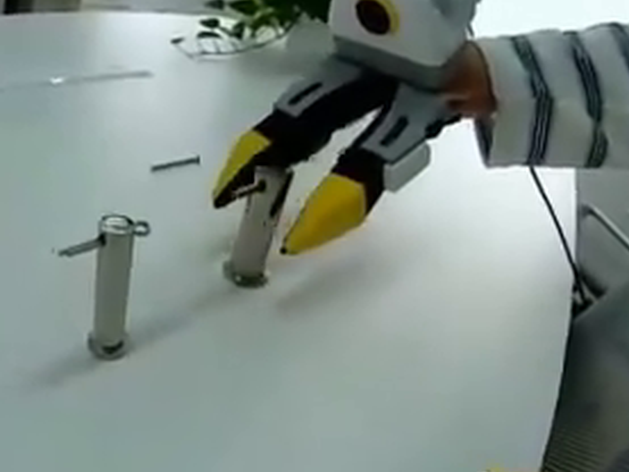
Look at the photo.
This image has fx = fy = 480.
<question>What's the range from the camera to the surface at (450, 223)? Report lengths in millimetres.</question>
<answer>About 455 mm.</answer>
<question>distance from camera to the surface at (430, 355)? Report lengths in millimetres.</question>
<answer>267 mm, roughly.</answer>
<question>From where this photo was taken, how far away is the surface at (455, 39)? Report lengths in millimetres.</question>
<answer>255 mm from the camera.</answer>
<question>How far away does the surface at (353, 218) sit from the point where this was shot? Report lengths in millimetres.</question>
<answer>Close to 243 mm.</answer>
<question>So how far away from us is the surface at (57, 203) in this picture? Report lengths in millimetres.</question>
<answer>275 mm from the camera.</answer>
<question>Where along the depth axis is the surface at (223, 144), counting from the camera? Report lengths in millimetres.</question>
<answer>Close to 440 mm.</answer>
